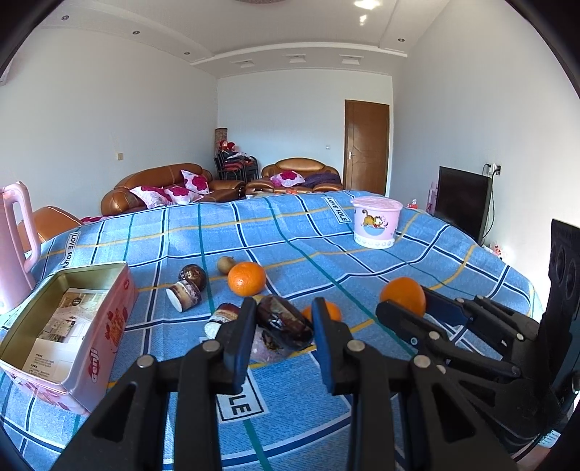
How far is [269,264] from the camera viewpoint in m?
0.336

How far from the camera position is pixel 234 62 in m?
2.920

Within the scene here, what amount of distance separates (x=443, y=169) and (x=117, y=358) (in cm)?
224.3

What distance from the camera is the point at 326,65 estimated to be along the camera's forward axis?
3.093m

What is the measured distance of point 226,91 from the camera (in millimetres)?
3715

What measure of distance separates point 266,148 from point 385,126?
2404mm

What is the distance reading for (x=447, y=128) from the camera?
189.5 centimetres

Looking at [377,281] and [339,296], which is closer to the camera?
[339,296]

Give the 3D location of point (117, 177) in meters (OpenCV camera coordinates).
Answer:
(-2.022, -0.855, 2.037)

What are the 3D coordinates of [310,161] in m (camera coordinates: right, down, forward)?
(0.488, -1.552, 3.742)

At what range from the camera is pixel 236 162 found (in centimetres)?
374.5

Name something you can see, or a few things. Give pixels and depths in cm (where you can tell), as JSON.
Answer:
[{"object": "mandarin", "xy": [247, 278], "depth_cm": 25.7}, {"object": "blue checked cloth", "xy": [416, 264], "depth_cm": 33.1}, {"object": "open tin", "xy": [94, 337]}, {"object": "pink tub", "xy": [376, 226], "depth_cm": 38.0}]

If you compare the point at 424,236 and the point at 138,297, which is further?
the point at 424,236

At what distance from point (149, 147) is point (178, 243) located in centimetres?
302.0

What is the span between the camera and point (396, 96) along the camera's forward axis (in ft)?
10.017

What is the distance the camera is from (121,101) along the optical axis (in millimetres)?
1748

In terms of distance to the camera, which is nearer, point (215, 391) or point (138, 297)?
point (215, 391)

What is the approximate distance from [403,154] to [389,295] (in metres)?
4.114
